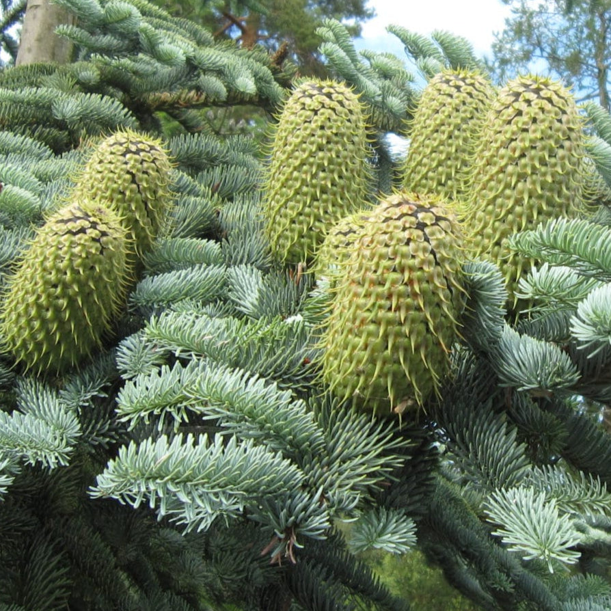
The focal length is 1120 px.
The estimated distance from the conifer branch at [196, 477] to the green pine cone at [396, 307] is 7 inches.
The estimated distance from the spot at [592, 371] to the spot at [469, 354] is 3 inches.
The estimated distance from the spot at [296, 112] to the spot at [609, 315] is 15 inches.
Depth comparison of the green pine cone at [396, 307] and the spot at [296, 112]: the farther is the spot at [296, 112].
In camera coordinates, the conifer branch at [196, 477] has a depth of 26 inches.
